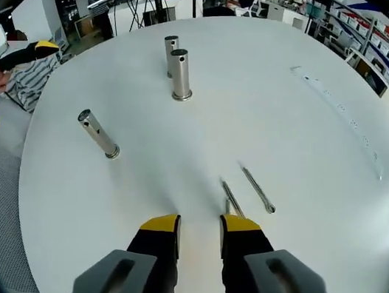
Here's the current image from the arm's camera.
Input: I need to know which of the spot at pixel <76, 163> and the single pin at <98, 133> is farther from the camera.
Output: The spot at pixel <76, 163>
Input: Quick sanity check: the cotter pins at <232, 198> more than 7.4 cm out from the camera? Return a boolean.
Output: True
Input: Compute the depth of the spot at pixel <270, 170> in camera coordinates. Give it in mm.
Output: 148 mm
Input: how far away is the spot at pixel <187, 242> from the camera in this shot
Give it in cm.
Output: 11.5 cm
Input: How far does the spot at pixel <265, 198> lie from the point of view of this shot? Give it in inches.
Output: 5.2 in
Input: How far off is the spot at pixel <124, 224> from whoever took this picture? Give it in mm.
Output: 121 mm
